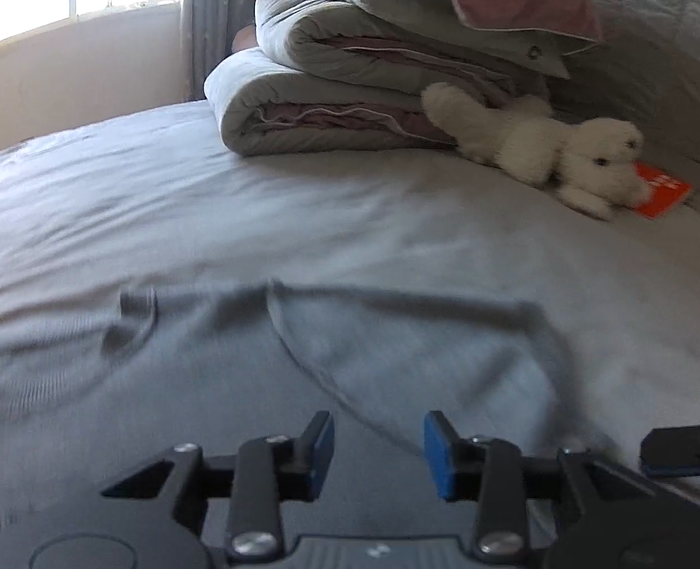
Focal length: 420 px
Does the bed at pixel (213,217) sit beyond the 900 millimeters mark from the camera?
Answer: No
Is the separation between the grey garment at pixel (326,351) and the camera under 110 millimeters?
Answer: No
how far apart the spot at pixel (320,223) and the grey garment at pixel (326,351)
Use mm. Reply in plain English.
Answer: Roughly 171 millimeters in a straight line.
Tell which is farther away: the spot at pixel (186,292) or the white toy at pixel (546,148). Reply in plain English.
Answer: The farther one is the white toy at pixel (546,148).
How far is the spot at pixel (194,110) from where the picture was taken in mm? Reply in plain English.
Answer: Depth: 978 millimeters.
